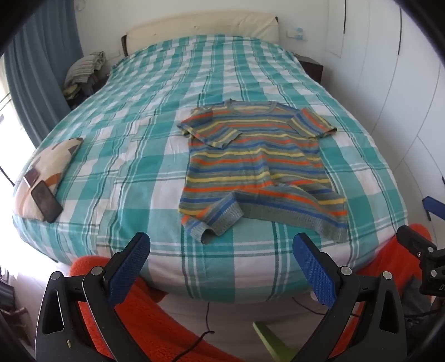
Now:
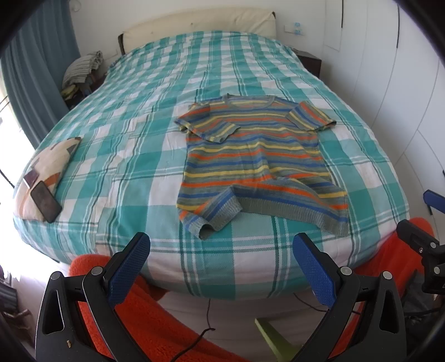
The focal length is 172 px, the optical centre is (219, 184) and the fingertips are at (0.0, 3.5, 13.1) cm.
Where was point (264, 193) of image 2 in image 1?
[265, 199]
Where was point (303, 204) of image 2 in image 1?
[303, 210]
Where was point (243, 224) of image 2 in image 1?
[244, 229]
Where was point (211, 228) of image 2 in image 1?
[213, 232]
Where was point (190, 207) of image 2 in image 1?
[192, 211]
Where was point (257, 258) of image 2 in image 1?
[257, 262]
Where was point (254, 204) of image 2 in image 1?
[255, 209]
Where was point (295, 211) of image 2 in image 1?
[295, 217]
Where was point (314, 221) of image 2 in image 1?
[314, 227]
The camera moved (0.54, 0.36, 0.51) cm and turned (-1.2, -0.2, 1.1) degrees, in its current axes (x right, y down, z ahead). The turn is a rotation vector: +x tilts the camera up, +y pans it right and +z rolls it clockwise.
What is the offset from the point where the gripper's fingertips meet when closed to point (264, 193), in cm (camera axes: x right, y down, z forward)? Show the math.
Match in image 1: (265, 199)
Lens distortion: small
Corrected for the turn = (265, 199) rotated by (1.2, 0.2, -1.1) degrees = (266, 194)
Shift in x = 266 - 264 = 2 px, too small to triangulate
Depth ~ 31.5 cm
Right of the camera ~ 8.4 cm
Down from the camera ~ 1.8 cm
Offset = (right, down, depth) - fingertips = (8.4, 1.8, 31.5) - (0.0, 3.5, 13.1) = (8.4, -1.7, 18.4) cm
Is that point where the fingertips would close? no
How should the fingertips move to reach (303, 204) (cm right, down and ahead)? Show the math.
Match in image 1: (303, 210)
Lens distortion: small
Corrected for the turn = (303, 210) rotated by (1.2, 0.2, -1.1) degrees = (304, 205)
Shift in x = 304 - 303 = 1 px, too small to triangulate
Depth ~ 29.8 cm
Right of the camera ~ 16.0 cm
Down from the camera ~ 3.9 cm
Offset = (right, down, depth) - fingertips = (16.0, 3.9, 29.8) - (0.0, 3.5, 13.1) = (16.0, 0.4, 16.7) cm
Is that point where the fingertips would close? no
